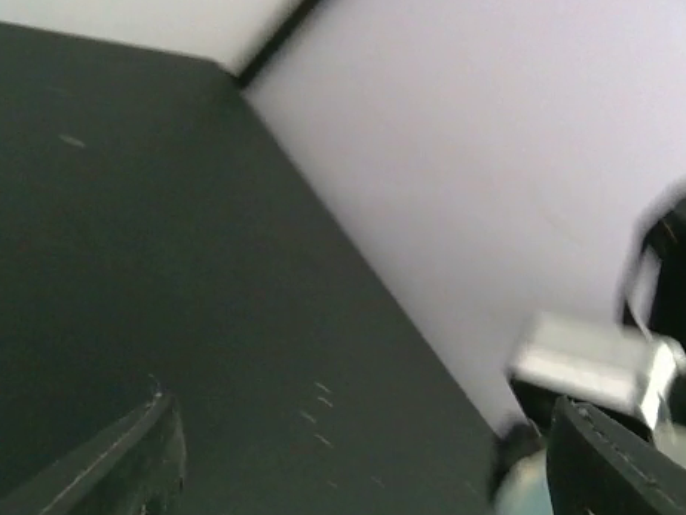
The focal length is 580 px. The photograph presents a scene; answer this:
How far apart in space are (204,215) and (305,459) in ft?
0.792

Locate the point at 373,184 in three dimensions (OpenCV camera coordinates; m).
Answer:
(0.042, -0.099, 0.792)

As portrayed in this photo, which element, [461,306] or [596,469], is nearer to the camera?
[596,469]

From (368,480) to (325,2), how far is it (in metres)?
0.599

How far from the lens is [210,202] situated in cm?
57.6

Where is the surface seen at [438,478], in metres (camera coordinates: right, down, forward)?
(0.092, 0.212, 0.564)

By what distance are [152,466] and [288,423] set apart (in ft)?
1.315

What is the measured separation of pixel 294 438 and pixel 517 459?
0.286 meters

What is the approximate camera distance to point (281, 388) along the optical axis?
0.491m

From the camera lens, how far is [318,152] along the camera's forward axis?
2.700ft

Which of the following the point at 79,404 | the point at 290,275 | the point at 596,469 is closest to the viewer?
the point at 596,469

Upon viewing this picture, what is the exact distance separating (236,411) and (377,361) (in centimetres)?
20.2

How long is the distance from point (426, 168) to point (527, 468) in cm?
58.2

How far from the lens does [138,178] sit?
525mm

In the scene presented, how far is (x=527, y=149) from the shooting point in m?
0.689

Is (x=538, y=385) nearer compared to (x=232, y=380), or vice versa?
(x=538, y=385)

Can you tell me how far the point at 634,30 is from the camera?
610 mm

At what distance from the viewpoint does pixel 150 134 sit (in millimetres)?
576

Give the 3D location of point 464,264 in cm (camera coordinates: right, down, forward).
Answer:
(15.7, 0.9, 75.2)

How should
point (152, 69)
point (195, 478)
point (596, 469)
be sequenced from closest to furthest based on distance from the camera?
point (596, 469) < point (195, 478) < point (152, 69)

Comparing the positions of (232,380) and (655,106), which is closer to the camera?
(232,380)

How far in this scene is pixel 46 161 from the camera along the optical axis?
0.464 m

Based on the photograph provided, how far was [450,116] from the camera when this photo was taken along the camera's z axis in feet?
2.378
